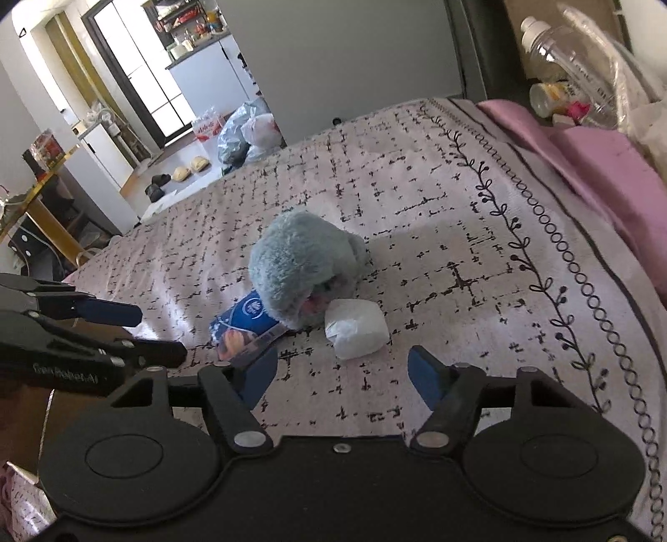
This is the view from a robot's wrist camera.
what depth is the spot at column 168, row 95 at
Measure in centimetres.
It's 236.6 cm away.
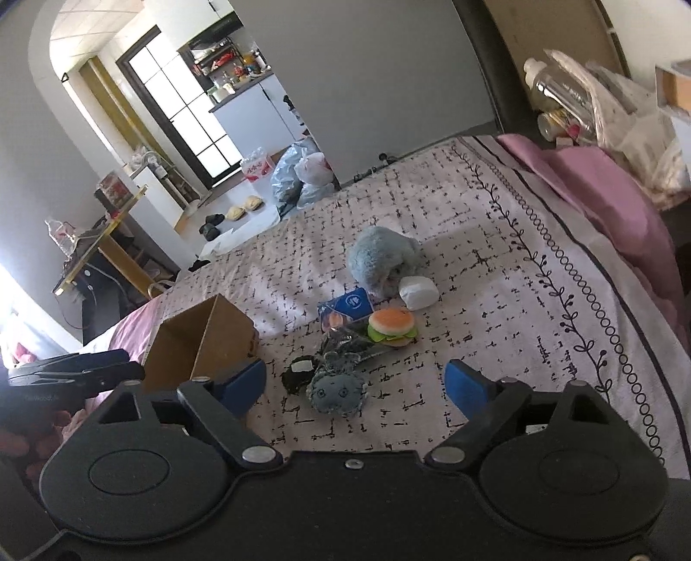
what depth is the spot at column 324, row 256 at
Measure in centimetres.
It's 56.5 cm away.
